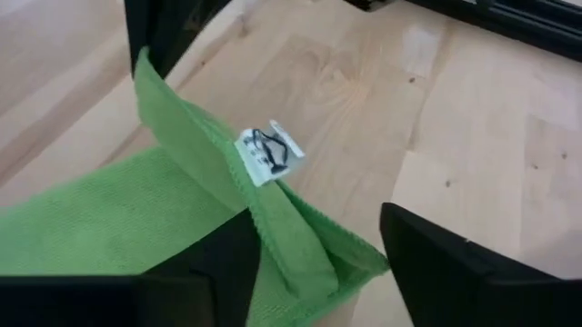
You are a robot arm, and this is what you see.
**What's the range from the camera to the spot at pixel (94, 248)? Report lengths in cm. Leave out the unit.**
16.8

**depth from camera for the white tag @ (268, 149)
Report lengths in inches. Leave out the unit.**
4.2

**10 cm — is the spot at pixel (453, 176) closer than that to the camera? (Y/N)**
N

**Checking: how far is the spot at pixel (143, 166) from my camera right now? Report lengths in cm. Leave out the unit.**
19.8

